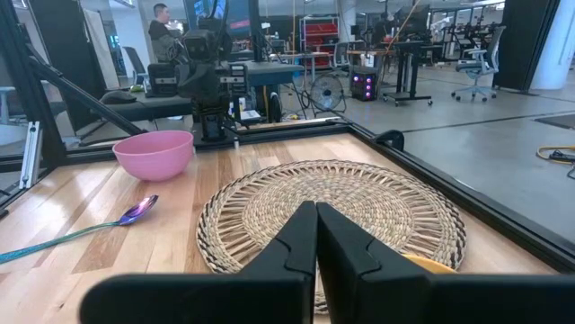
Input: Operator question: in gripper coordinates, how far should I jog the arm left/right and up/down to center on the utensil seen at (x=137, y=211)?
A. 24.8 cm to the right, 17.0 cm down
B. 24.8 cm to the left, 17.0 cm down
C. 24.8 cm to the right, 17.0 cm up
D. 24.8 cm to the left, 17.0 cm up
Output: B. 24.8 cm to the left, 17.0 cm down
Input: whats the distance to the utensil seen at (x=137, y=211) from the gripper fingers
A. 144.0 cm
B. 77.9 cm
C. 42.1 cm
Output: C. 42.1 cm
